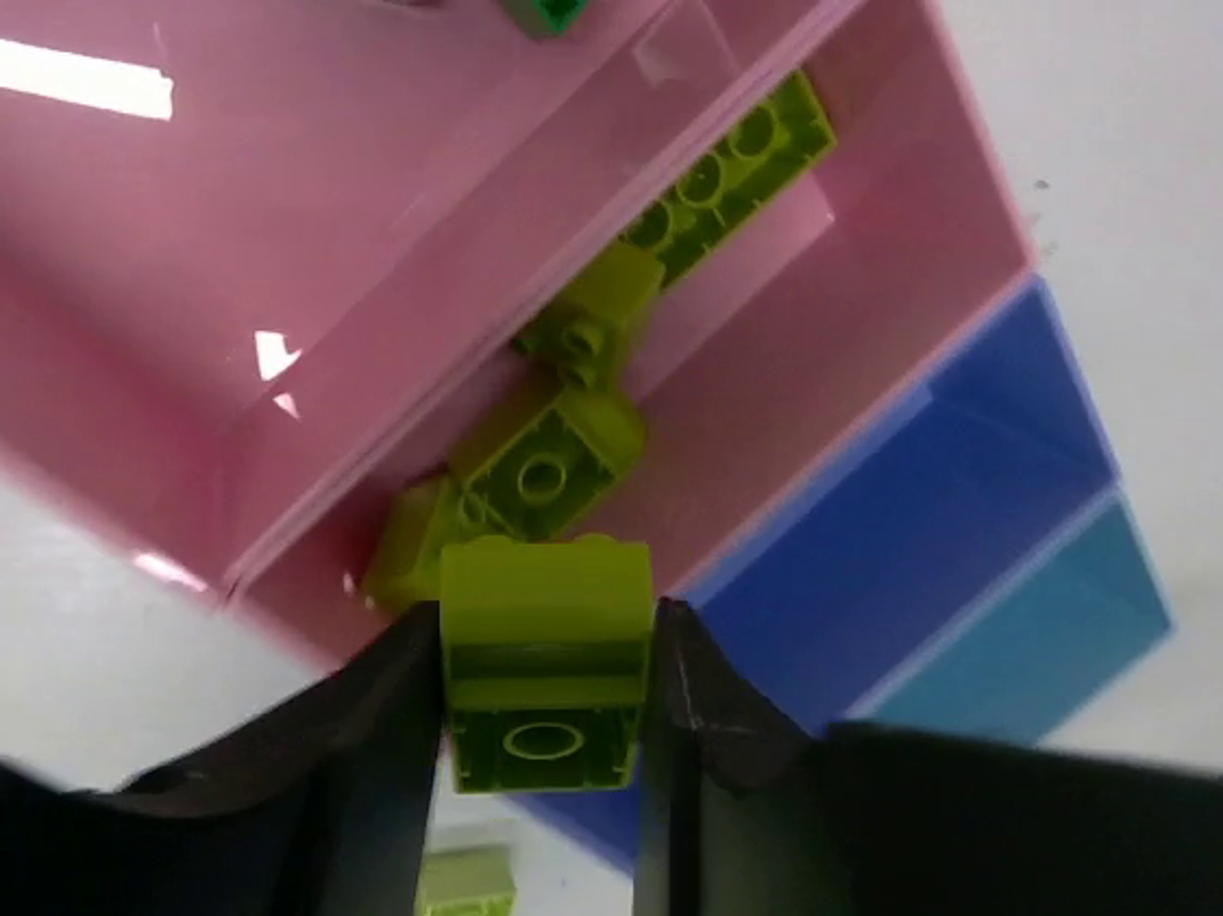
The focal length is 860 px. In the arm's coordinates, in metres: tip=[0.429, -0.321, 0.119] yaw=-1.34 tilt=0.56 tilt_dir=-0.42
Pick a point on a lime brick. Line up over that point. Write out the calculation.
Lime brick: at (545, 706)
Where the gripper would land: (513, 625)
Error right in the image ≈ -0.001 m
Error up in the image ≈ -0.002 m
Image right, in the arm's axes = (cos(yaw), sin(yaw)) = (cos(-1.34), sin(-1.34)) = (0.229, -0.973)
Image up, in the arm's axes = (-sin(yaw), cos(yaw)) = (0.973, 0.229)
Move = error right * image right + error up * image up = -0.001 * (0.229, -0.973) + (-0.002) * (0.973, 0.229) = (-0.002, 0.001) m
Target = tip + move = (0.429, -0.321) + (-0.002, 0.001) = (0.427, -0.320) m
Distance to move = sqrt((-0.002)^2 + 0.001^2) = 0.002 m
Lined up before moving (within 0.02 m)? 0.002 < 0.02, so yes
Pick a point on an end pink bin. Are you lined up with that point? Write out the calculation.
End pink bin: at (181, 262)
Where the gripper would land: (513, 625)
Error right in the image ≈ -0.047 m
Error up in the image ≈ 0.051 m
Image right, in the arm's axes = (cos(yaw), sin(yaw)) = (cos(-1.34), sin(-1.34)) = (0.229, -0.973)
Image up, in the arm's axes = (-sin(yaw), cos(yaw)) = (0.973, 0.229)
Move = error right * image right + error up * image up = -0.047 * (0.229, -0.973) + 0.051 * (0.973, 0.229) = (0.039, 0.057) m
Target = tip + move = (0.429, -0.321) + (0.039, 0.057) = (0.468, -0.264) m
Distance to move = sqrt(0.039^2 + 0.057^2) = 0.069 m
Lined up (within 0.02 m)? 0.069 >= 0.02, so no
